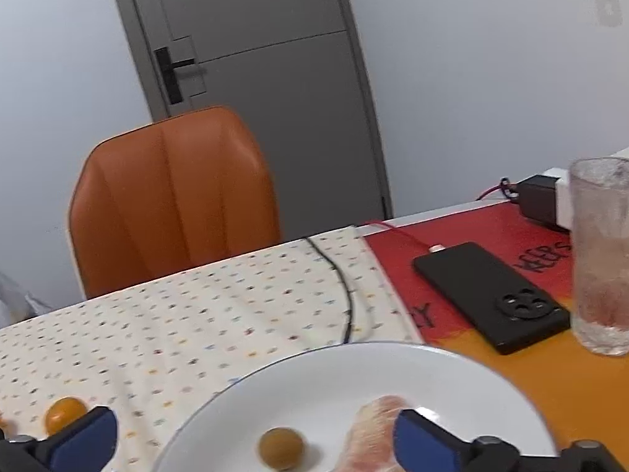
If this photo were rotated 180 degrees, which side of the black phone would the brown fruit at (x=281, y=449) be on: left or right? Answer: Right
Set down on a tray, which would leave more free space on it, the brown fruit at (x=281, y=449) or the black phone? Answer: The brown fruit
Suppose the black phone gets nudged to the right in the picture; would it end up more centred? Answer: No
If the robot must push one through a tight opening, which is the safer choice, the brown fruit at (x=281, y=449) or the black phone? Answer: The brown fruit
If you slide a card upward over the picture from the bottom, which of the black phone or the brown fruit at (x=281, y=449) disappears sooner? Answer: The brown fruit
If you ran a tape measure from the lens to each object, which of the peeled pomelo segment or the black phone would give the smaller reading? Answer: The peeled pomelo segment
